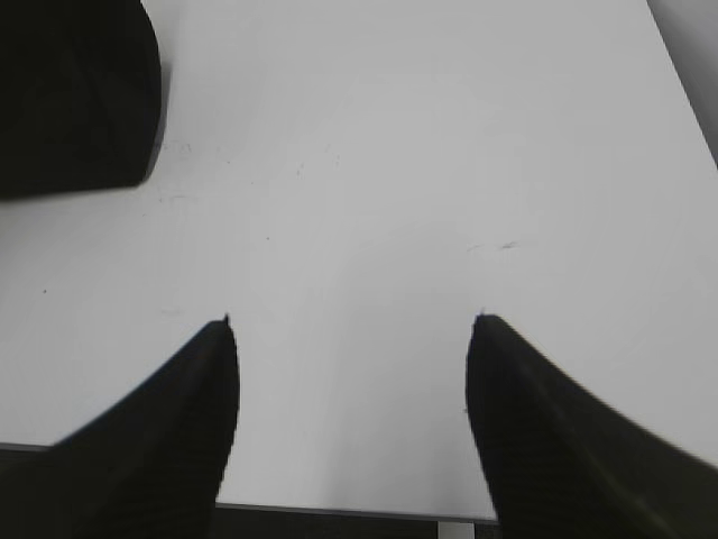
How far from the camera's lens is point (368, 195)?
411mm

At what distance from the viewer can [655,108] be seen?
0.46 metres

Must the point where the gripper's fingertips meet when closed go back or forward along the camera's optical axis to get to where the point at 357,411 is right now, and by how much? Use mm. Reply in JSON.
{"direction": "forward", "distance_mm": 211}

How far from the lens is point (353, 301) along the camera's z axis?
0.37m

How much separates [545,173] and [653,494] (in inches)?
15.40

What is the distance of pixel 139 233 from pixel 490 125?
0.28 m

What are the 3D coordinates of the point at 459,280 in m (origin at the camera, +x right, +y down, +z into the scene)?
(0.067, 0.021, 0.379)

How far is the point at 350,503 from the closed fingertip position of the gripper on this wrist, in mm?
220

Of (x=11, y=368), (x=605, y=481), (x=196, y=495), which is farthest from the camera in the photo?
(x=11, y=368)

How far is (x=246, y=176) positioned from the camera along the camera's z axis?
1.360 feet

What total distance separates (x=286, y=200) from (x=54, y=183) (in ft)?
0.54

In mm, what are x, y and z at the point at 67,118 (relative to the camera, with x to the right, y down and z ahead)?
(-187, -83, 353)

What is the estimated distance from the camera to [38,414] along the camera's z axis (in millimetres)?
324

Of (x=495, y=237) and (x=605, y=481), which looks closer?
(x=605, y=481)

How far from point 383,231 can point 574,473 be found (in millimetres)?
329

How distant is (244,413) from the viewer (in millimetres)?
329

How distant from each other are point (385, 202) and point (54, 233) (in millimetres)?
232

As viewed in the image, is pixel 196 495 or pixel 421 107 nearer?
pixel 196 495

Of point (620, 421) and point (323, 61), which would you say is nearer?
point (620, 421)

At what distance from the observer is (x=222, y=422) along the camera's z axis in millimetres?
105

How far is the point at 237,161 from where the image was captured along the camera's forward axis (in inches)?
16.59

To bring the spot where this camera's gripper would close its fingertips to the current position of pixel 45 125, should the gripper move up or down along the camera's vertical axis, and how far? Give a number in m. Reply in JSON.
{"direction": "up", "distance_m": 0.104}

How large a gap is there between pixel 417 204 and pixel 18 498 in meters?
0.36

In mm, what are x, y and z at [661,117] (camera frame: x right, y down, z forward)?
(247, -109, 458)

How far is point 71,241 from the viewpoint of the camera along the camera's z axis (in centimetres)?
38.1

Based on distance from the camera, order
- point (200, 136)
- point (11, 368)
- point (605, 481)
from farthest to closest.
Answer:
point (200, 136), point (11, 368), point (605, 481)

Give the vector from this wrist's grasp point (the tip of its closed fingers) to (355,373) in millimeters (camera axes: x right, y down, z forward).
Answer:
(-3, 52, 223)
